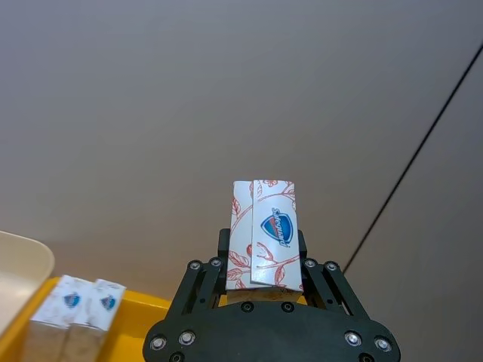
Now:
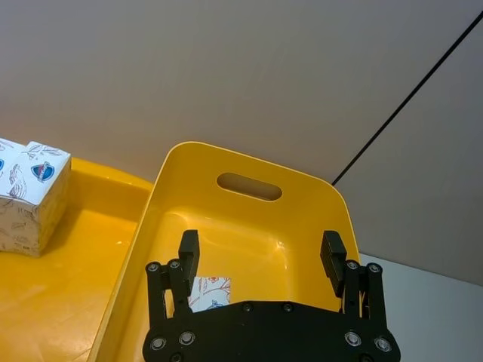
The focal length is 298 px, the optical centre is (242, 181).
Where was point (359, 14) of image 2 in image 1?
[325, 183]
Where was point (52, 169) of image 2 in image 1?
[114, 300]
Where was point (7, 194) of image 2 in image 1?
[85, 323]
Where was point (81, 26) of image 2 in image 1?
[144, 197]
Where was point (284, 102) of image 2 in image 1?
hidden
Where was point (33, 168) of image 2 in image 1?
[101, 300]
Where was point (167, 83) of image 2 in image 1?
[198, 229]
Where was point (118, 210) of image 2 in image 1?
hidden
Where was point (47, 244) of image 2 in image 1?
out of view
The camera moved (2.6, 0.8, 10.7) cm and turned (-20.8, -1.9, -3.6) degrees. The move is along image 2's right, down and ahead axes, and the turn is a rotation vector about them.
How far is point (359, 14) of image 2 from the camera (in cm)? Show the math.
Match in image 1: (325, 183)
Lens distortion: small
Corrected for the turn = (325, 183) rotated by (20.8, 1.9, 3.6) degrees = (345, 76)
Parallax in y = 76 - 14 = 62 px
Pixels from centre = 76 - 181 = -105 px
Depth = (focal length × move down - pixels from centre × move ahead) / parallax = (298 × 0.8 - (-105) × 10.7) / 62 = (238.4 - (-1123.5)) / 62 = 1361.9 / 62 = 22.0 cm
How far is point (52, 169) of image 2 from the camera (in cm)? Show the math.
Match in image 1: (114, 300)
Lens distortion: small
Corrected for the turn = (114, 300) rotated by (20.8, 1.9, 3.6) degrees = (130, 178)
Parallax in x = 130 - 52 = 78 px
Pixels from centre = 130 - 242 = -112 px
Depth = (focal length × move right - pixels from centre × move ahead) / parallax = (298 × 2.6 - (-112) × 10.7) / 78 = (774.8 - (-1198.4)) / 78 = 1973.2 / 78 = 25.3 cm
